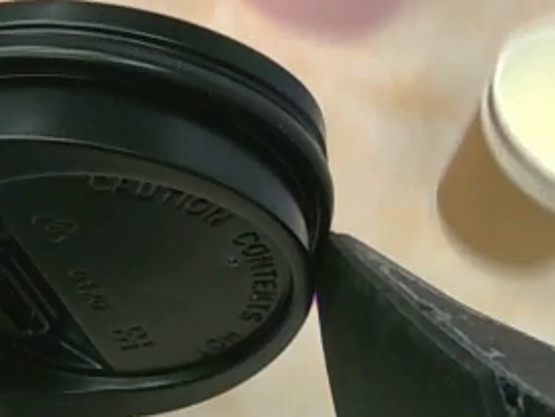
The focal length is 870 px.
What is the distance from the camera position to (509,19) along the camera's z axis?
0.54m

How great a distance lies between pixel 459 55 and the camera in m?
0.52

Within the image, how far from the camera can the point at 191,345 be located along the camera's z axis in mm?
153

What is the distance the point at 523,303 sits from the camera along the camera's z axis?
1.481ft

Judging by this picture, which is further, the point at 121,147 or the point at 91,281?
the point at 91,281

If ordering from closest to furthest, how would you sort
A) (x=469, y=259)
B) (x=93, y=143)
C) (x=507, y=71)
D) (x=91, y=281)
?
(x=93, y=143), (x=91, y=281), (x=507, y=71), (x=469, y=259)

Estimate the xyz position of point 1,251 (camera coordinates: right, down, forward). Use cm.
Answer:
(-4.3, 0.7, 13.0)

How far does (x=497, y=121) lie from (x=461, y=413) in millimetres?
284

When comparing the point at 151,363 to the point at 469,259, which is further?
the point at 469,259

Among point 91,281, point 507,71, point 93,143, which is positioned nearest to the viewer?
point 93,143

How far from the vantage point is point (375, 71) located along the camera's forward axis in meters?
0.50

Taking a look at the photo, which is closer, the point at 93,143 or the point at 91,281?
the point at 93,143

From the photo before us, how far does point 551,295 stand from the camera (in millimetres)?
457

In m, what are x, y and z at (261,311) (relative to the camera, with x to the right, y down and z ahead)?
(-0.003, 0.017, 0.147)

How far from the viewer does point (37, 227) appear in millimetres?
127

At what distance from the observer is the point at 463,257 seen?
17.90 inches

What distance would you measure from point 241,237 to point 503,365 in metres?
0.05

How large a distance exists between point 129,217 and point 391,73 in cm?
39.0

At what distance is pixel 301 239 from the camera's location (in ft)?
0.44

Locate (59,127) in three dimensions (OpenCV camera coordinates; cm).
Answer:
(-2.9, -1.1, 11.3)

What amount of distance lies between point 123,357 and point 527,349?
74mm

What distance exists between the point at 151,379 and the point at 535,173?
0.804 feet

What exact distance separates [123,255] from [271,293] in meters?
0.03
